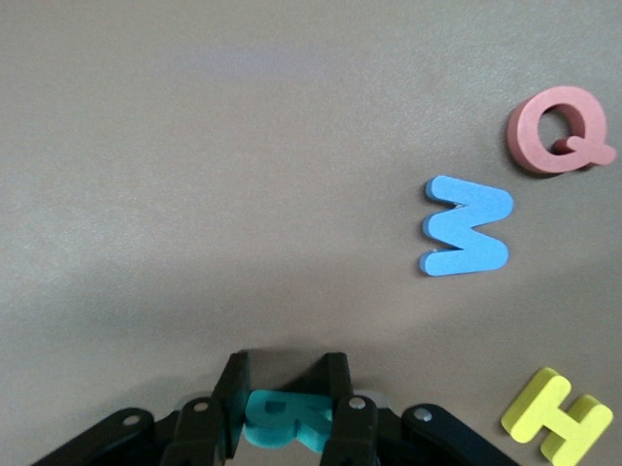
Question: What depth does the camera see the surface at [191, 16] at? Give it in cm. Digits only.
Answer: 14.7

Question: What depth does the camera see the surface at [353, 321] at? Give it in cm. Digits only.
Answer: 15.4

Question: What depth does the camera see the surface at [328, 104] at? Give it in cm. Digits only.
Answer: 14.8

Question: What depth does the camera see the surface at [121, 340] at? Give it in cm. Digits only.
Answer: 15.8

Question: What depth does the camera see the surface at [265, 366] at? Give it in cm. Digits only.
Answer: 15.6

